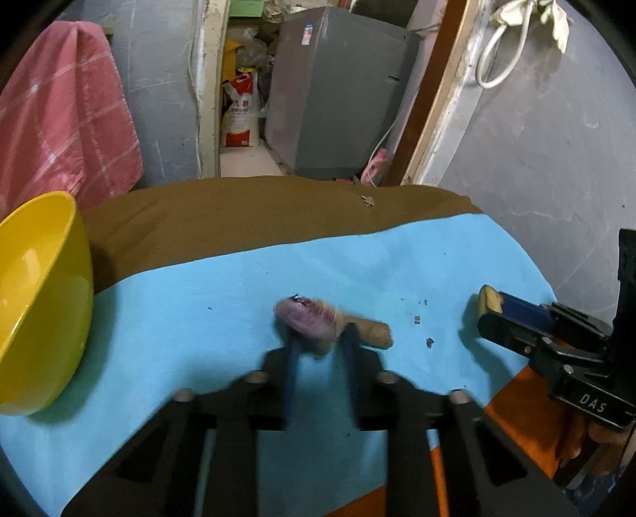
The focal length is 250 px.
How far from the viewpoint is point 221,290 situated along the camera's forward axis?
0.126 meters

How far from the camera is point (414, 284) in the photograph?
0.160 metres

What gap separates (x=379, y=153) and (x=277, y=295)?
1142 millimetres

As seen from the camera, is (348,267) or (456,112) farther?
(456,112)

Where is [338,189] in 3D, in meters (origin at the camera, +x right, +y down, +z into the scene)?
(0.016, -0.066, 0.197)

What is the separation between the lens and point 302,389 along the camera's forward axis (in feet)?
0.352

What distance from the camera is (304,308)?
4.33 inches

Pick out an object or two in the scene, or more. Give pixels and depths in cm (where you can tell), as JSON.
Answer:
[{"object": "purple onion scrap", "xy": [308, 324], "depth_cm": 10.7}, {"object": "yellow bowl", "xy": [35, 294]}]

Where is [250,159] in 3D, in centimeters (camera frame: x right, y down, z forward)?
(-38.5, -61.0, 123.3)

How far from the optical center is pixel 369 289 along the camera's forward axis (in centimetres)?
15.1

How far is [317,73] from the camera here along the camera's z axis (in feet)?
2.313

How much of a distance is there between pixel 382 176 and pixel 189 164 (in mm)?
820

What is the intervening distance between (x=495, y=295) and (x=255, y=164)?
4.266ft

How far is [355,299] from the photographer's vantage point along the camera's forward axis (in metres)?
0.145

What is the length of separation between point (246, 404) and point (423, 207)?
0.682ft

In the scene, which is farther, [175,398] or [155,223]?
[155,223]

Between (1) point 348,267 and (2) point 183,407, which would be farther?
(1) point 348,267

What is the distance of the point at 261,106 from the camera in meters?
1.192
